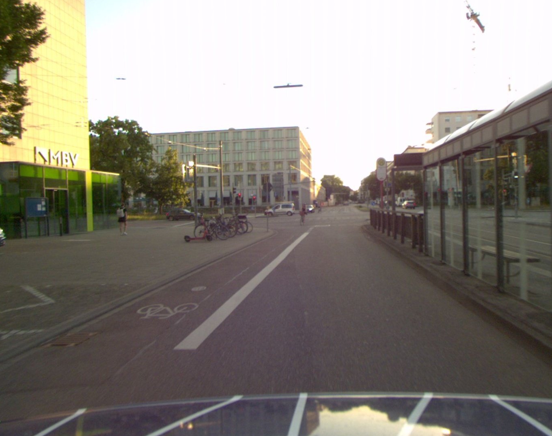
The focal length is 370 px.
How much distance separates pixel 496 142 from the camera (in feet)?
16.4

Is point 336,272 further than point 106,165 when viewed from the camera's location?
No

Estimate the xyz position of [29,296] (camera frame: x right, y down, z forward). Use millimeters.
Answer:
(-4668, 1504, 7503)

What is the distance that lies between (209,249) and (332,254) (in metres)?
4.99

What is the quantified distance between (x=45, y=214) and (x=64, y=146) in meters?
9.89

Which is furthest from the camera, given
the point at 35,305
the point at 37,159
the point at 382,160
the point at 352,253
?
the point at 37,159

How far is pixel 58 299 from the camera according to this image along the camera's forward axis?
284 inches

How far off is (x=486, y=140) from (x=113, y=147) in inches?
2408

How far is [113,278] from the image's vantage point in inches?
355

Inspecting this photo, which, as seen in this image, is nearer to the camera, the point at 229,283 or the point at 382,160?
the point at 229,283

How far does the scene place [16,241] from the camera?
62.0 feet

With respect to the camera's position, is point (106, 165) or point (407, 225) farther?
point (106, 165)

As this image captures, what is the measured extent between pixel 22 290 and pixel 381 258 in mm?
8638

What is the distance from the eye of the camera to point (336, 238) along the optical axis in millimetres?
17386

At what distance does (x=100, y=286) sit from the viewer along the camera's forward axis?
8203 millimetres

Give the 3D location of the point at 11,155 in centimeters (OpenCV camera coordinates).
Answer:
(-1610, -384, 2397)

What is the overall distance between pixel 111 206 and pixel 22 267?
663 inches

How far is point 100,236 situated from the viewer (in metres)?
20.8

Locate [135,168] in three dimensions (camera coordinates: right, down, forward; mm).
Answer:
(-21490, -7616, 58912)

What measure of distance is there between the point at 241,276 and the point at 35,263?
6489mm

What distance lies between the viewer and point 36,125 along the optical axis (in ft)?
84.5

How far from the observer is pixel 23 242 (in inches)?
709

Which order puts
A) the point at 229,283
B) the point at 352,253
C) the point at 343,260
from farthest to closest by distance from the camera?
the point at 352,253 > the point at 343,260 > the point at 229,283
